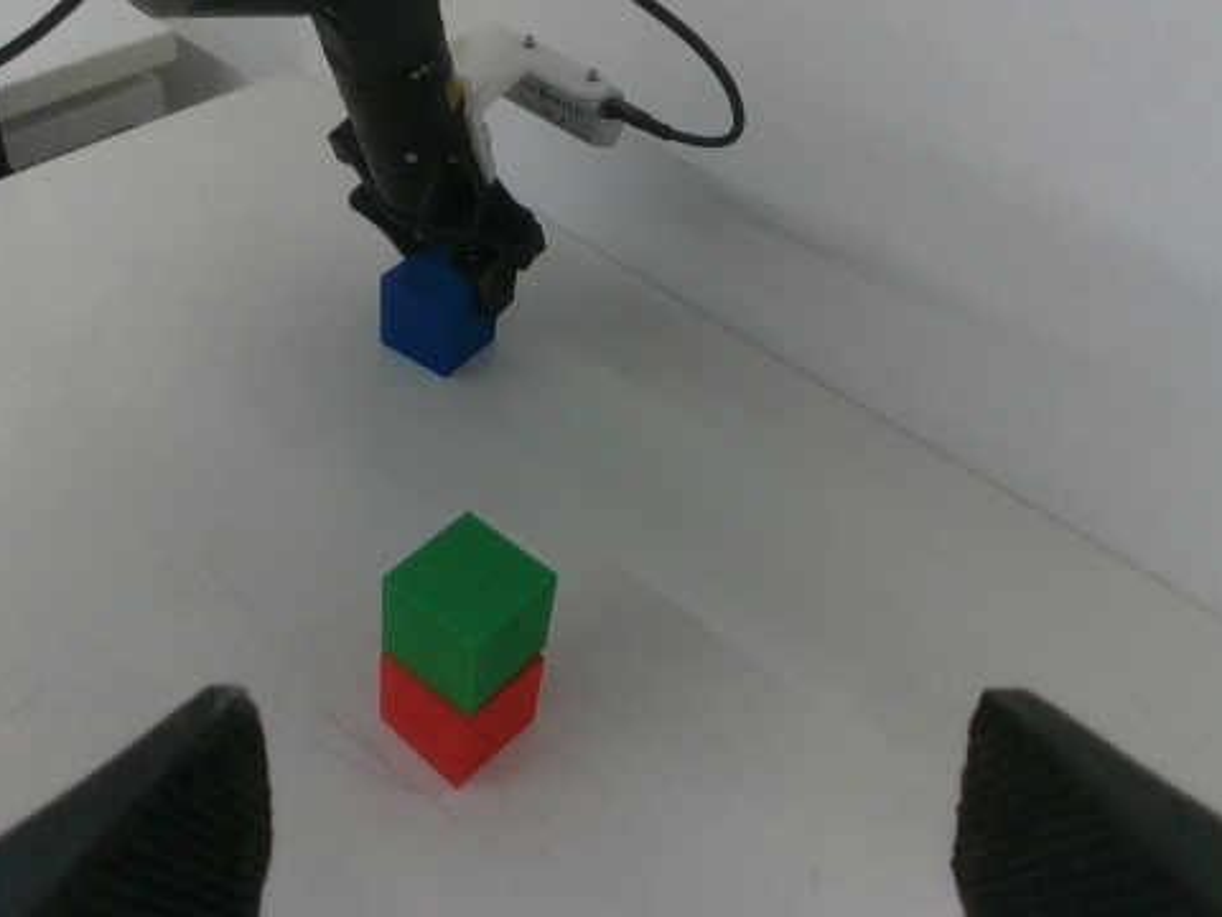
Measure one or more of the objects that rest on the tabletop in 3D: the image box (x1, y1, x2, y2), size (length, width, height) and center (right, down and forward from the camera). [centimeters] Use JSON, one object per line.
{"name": "red cube", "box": [379, 655, 545, 787], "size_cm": [6.7, 3.0, 5.6], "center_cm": [-6.7, 11.8, 50.3]}

